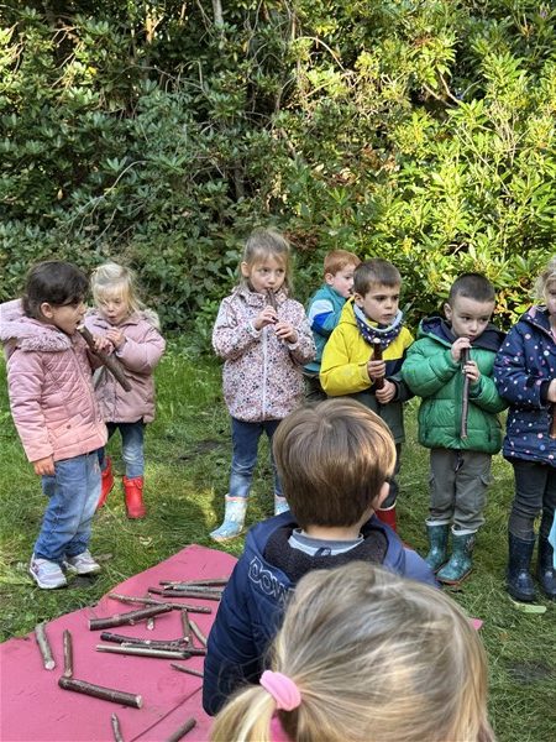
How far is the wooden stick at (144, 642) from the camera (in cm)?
350.4
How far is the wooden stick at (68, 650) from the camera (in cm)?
335.4
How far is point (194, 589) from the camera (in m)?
3.947
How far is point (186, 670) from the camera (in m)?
3.297
